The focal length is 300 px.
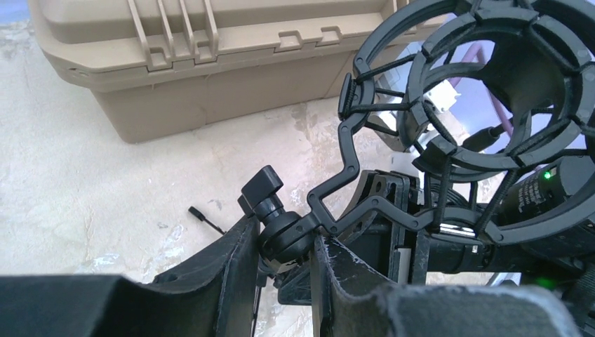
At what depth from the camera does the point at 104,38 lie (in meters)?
0.227

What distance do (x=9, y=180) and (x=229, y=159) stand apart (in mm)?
246

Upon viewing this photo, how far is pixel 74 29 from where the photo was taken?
0.697 feet

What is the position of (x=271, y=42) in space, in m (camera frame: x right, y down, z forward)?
(-0.029, -0.122, 0.285)

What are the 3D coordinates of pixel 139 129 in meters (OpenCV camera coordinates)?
(-0.195, -0.050, 0.358)

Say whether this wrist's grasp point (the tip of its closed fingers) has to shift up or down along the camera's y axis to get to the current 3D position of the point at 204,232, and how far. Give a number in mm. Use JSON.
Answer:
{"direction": "down", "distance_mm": 53}

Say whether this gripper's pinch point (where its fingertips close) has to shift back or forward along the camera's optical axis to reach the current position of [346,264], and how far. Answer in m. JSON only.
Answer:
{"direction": "back", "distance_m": 0.063}

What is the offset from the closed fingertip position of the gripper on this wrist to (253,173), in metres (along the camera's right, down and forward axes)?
(-0.061, -0.021, 0.279)

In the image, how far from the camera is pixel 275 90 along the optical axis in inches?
16.09

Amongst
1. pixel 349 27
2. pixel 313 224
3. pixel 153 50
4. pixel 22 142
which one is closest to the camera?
pixel 313 224

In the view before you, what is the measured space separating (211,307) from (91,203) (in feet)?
1.207

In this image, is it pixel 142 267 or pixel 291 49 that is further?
pixel 142 267

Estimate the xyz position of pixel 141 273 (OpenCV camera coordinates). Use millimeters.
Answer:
(-183, 117, 341)

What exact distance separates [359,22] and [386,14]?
3.5 centimetres

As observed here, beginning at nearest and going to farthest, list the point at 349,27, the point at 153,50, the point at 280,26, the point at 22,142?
the point at 153,50, the point at 280,26, the point at 349,27, the point at 22,142

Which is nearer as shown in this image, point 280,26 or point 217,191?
point 280,26

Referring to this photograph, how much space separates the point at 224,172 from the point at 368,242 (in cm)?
26.3

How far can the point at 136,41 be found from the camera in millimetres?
237

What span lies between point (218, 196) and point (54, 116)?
0.228m

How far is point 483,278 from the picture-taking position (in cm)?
46.2

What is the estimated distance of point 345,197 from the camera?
17.82 inches

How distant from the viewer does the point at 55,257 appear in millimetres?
323

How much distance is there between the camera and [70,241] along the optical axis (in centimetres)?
33.2

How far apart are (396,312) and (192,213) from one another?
1.246 feet

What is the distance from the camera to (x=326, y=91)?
1.606ft

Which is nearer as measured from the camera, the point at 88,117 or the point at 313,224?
the point at 313,224

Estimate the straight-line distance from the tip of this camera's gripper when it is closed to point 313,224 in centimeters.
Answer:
2.1
